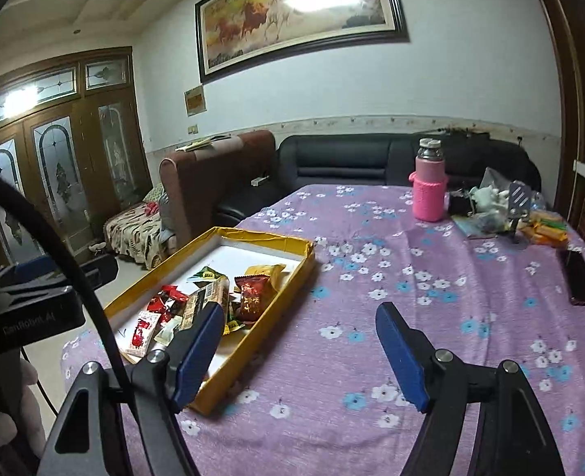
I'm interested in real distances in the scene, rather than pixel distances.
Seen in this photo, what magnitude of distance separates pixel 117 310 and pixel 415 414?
41.3 cm

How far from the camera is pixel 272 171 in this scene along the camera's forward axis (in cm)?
182.5

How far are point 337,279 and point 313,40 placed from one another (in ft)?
6.055

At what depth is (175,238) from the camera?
1.539 m

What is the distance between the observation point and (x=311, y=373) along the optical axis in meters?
0.240

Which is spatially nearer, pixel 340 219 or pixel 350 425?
pixel 350 425

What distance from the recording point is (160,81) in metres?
2.256

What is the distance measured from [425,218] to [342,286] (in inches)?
11.63

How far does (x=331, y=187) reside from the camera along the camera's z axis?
802 millimetres

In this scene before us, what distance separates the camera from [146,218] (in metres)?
1.976

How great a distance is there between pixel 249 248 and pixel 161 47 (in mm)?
3084

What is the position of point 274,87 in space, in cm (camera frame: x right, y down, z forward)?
(-15.1, -120.8, 176.7)

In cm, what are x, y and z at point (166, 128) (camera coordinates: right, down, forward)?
(-152.9, -131.4, 254.7)

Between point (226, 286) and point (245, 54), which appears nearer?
point (226, 286)

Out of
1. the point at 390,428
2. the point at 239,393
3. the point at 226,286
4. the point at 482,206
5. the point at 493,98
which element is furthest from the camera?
the point at 493,98

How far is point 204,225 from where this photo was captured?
4.948ft

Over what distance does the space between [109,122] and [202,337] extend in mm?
3412

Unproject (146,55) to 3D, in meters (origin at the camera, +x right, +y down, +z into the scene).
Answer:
(-1.890, -2.309, 2.161)

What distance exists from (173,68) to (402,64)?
2.331 meters

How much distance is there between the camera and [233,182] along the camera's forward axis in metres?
1.644

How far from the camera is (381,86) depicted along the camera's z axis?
1414mm

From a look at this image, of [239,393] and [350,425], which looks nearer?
[350,425]

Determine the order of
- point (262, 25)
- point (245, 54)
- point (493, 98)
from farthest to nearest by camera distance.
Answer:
1. point (245, 54)
2. point (262, 25)
3. point (493, 98)
